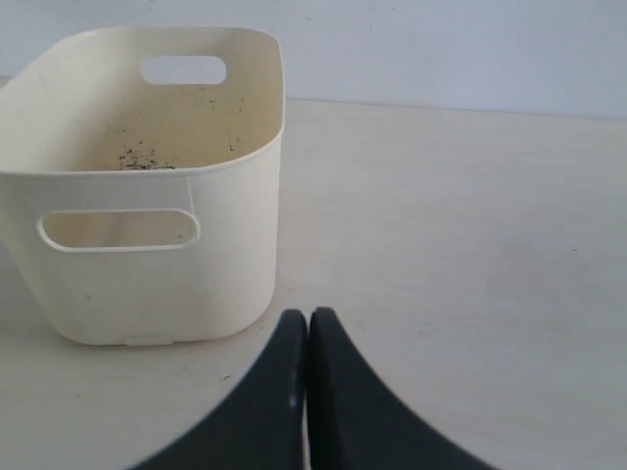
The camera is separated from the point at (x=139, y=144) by 47.8 centimeters.
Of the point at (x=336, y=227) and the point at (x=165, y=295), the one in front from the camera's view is the point at (x=165, y=295).
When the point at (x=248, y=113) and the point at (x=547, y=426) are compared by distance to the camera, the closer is the point at (x=547, y=426).
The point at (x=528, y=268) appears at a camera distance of 39.2 centimeters.
